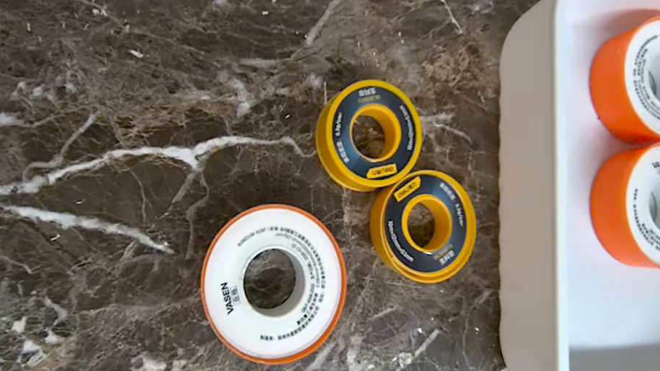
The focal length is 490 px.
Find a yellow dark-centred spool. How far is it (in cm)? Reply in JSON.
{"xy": [375, 99], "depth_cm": 26.5}
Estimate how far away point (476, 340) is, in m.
0.285
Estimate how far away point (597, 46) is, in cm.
31.4
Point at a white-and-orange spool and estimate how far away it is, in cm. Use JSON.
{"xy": [657, 65], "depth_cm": 29.9}
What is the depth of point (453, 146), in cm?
29.3
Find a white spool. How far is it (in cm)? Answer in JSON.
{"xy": [278, 333], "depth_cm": 23.8}
